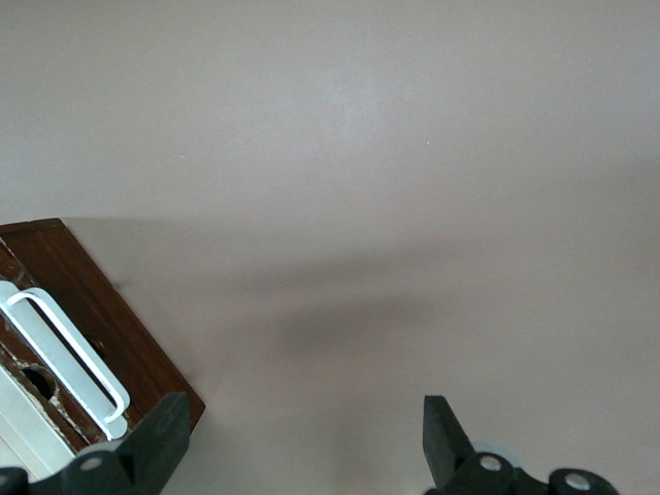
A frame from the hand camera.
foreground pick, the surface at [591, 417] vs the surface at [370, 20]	the surface at [370, 20]
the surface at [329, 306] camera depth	23.5 inches
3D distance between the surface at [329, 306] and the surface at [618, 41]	20.4 inches
